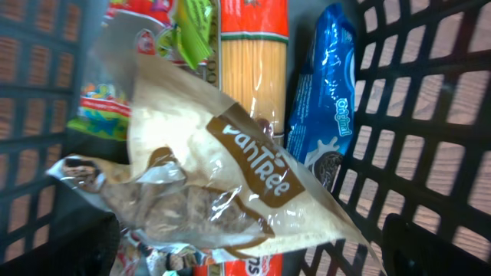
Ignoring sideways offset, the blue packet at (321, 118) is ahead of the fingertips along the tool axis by 12 centimeters.
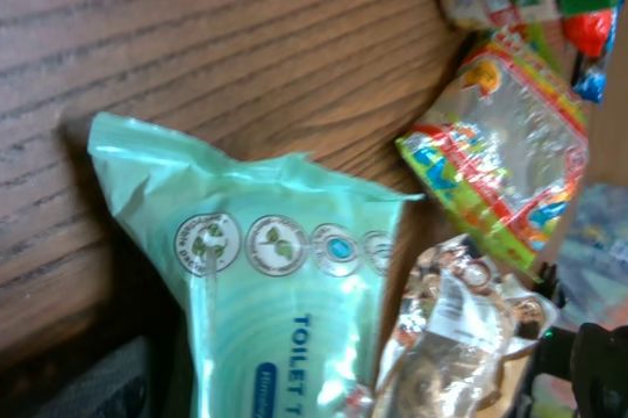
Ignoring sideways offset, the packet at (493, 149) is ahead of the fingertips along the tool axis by 13 centimeters.
